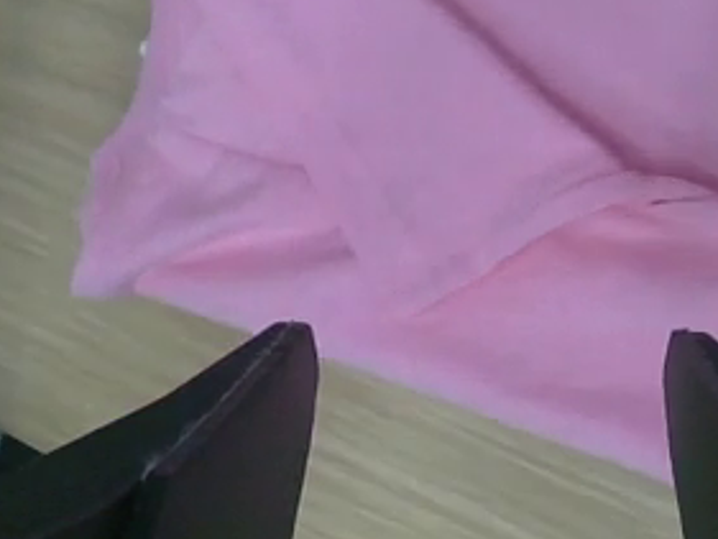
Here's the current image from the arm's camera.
Input: Is it the case that the spot at pixel <256, 192> is closer to the camera than the spot at pixel <599, 254>? Write 1 for yes and 0 for no.
Output: 0
Input: Need depth of the spot at pixel <537, 42> from the camera. Measure in m.
Output: Approx. 0.337 metres
Input: Depth of the spot at pixel <282, 432> from the viewer (m)?
Output: Approx. 0.132 metres
Input: Distance of the spot at pixel <282, 432> relative to the spot at pixel <3, 16> (m)?
Output: Approx. 0.391 metres
Input: Of the spot at pixel <379, 8> and the spot at pixel <83, 412>, which lies nearer to the camera?
Output: The spot at pixel <379, 8>
Input: How far away from the viewer does the spot at pixel <3, 16> sit (m)?
Output: Approx. 0.468 metres
Input: Using depth, how far is the spot at pixel <83, 412> from the spot at pixel <256, 192> (m)?
Output: Approx. 0.146 metres
